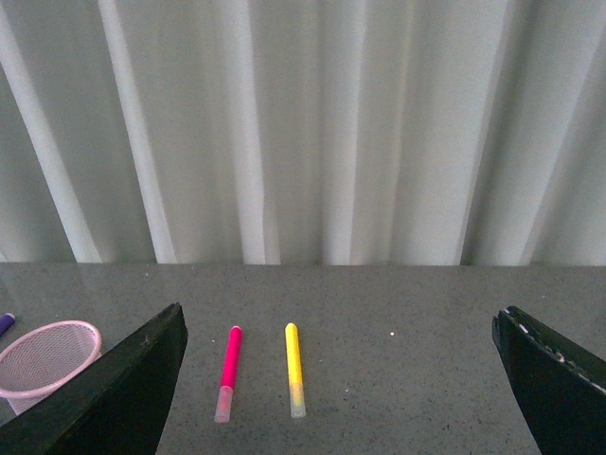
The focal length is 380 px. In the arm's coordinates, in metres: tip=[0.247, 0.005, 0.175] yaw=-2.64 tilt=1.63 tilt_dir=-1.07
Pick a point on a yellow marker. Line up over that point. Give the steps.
Yellow marker: pixel (294, 355)
Going straight down, the gripper lands: below the image
Gap right in the image: about -0.030 m
Gap up in the image: about 0.266 m
Image right, in the arm's axes = (cos(yaw), sin(yaw)) = (cos(-2.64), sin(-2.64)) = (-0.877, -0.481)
Image up, in the arm's axes = (-sin(yaw), cos(yaw)) = (0.481, -0.877)
Move = gap right * image right + gap up * image up = -0.030 * (-0.877, -0.481) + 0.266 * (0.481, -0.877) = (0.154, -0.219) m
New position = tip + move = (0.247, 0.005) + (0.154, -0.219) = (0.401, -0.214) m
Distance to move = sqrt(0.154^2 + (-0.219)^2) = 0.268 m
Lined up to begin with (within 0.02 m)? 0.268 >= 0.02, so no
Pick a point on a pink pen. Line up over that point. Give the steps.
Pink pen: pixel (230, 367)
Going straight down, the gripper lands: below the image
Gap right in the image: about -0.105 m
Gap up in the image: about 0.248 m
Image right, in the arm's axes = (cos(yaw), sin(yaw)) = (cos(-2.64), sin(-2.64)) = (-0.877, -0.481)
Image up, in the arm's axes = (-sin(yaw), cos(yaw)) = (0.481, -0.877)
Move = gap right * image right + gap up * image up = -0.105 * (-0.877, -0.481) + 0.248 * (0.481, -0.877) = (0.211, -0.167) m
New position = tip + move = (0.247, 0.005) + (0.211, -0.167) = (0.458, -0.162) m
Distance to move = sqrt(0.211^2 + (-0.167)^2) = 0.269 m
Lined up to begin with (within 0.02 m)? 0.269 >= 0.02, so no
